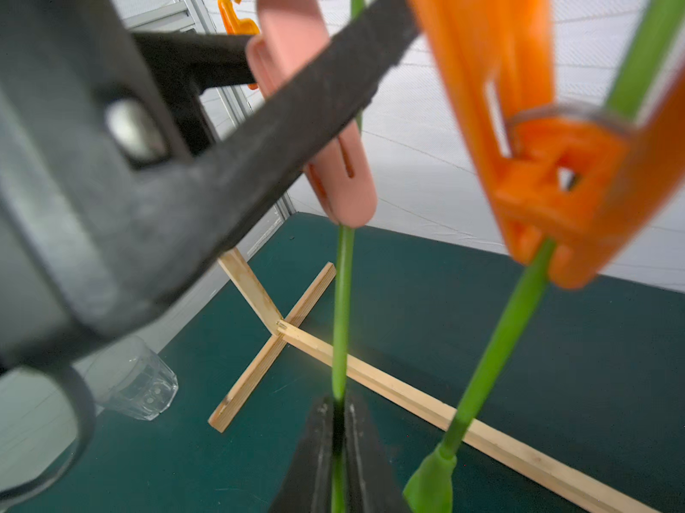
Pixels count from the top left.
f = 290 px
**Question:** How far in front of the end effector tip, along its axis, is the wooden rack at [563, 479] in centimetres? Number only.
**Answer:** 6

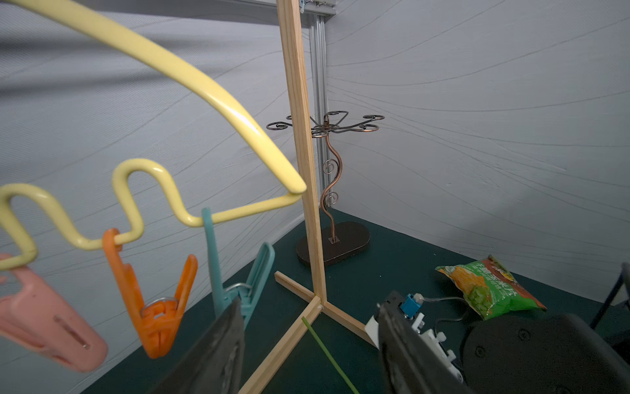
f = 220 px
**Question:** How far in front of the end effector tip, along its axis, is the teal clothespin in centimetres? Number only.
**Answer:** 3

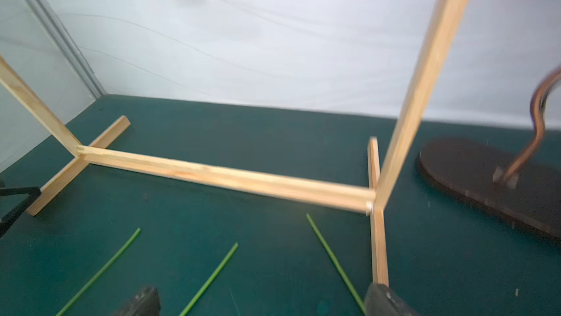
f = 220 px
**Question:** How far in front of the end effector tip, along its axis, is the wooden rack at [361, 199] in centimetres? Number only.
**Answer:** 21

